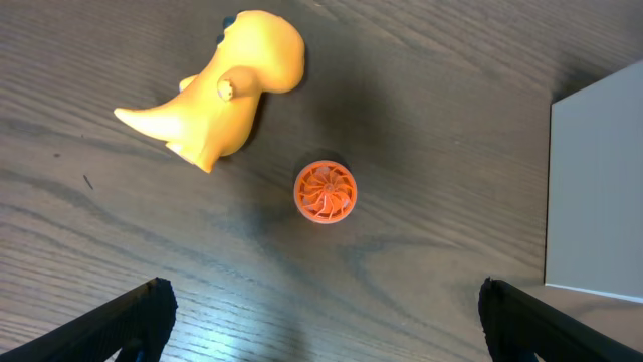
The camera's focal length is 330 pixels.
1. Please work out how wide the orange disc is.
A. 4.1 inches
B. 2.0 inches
B
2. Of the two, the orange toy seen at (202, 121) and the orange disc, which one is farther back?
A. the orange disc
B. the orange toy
A
